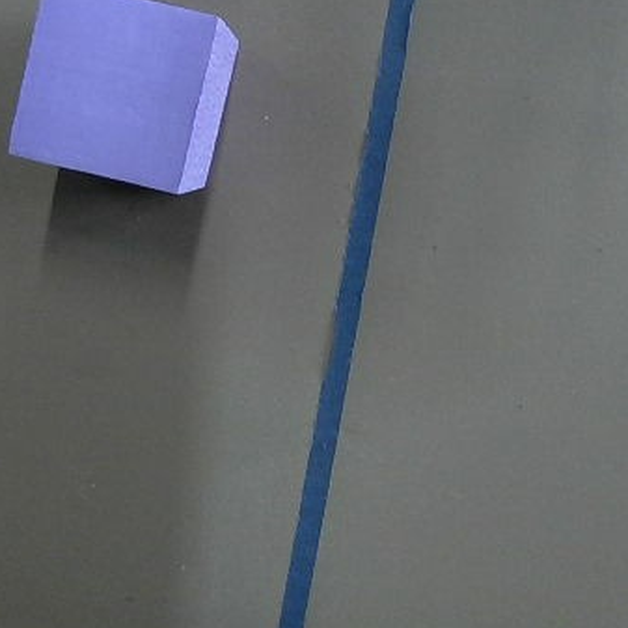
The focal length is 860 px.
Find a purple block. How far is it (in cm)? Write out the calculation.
Pixel: (125, 88)
Edge pixels: (104, 176), (144, 0)
Apparent span = sqrt((144 - 104)^2 + (176 - 0)^2) = 180 px
Real span ≈ 5.9 cm
Depth = focal length * real span / apparent span = 860 * 5.9 / 180 = 28.2 cm
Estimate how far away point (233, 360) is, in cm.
34.8
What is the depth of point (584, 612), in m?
0.348
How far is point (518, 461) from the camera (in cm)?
34.6
